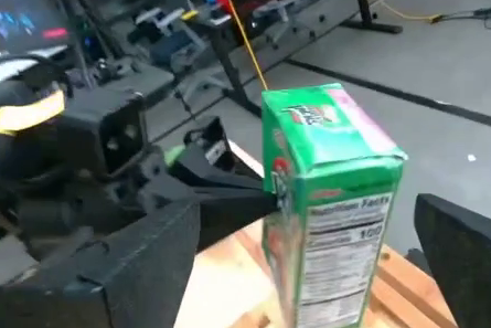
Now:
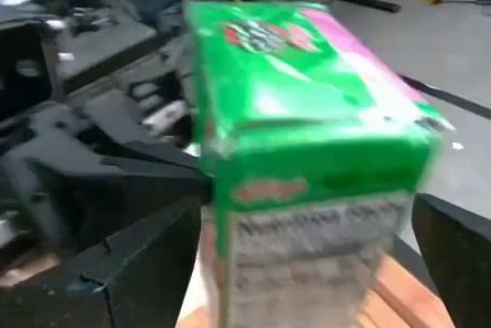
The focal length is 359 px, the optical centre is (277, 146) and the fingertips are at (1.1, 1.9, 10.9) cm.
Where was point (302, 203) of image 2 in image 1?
[340, 199]
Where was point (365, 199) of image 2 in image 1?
[370, 196]
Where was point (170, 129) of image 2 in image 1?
[217, 161]
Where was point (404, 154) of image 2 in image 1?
[386, 173]
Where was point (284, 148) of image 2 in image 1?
[331, 174]
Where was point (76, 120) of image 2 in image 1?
[163, 163]
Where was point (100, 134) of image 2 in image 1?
[187, 172]
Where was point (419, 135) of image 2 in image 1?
[392, 163]
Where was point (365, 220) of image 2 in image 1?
[370, 206]
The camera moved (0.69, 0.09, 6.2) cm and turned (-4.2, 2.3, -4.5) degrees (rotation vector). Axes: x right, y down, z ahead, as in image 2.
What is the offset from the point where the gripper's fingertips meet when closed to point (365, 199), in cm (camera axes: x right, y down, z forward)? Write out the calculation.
In image 1: (370, 196)
Lens distortion: small, but there's too little parallax to triangulate reliably
Depth ≈ 11.2 cm
Right of the camera = (x − centre x) × depth ÷ focal length = (365 − 277) × 11.2 ÷ 359 = 2.7 cm
Down from the camera = (y − centre y) × depth ÷ focal length = (199 − 146) × 11.2 ÷ 359 = 1.7 cm
From the fingertips = (right, down, depth) − fingertips = (2.7, 1.7, 11.2) − (1.1, 1.9, 10.9) = (1.6, -0.2, 0.3) cm
Between the fingers? yes
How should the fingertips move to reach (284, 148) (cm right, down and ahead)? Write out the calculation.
In image 1: (331, 174)
Lens distortion: too large to triangulate
Depth ≈ 9.6 cm
Right of the camera = (x − centre x) × depth ÷ focal length = (284 − 277) × 9.6 ÷ 359 = 0.2 cm
Down from the camera = (y − centre y) × depth ÷ focal length = (148 − 146) × 9.6 ÷ 359 = 0.1 cm
From the fingertips = (right, down, depth) − fingertips = (0.2, 0.1, 9.6) − (1.1, 1.9, 10.9) = (-0.9, -1.8, -1.3) cm
Between the fingers? no
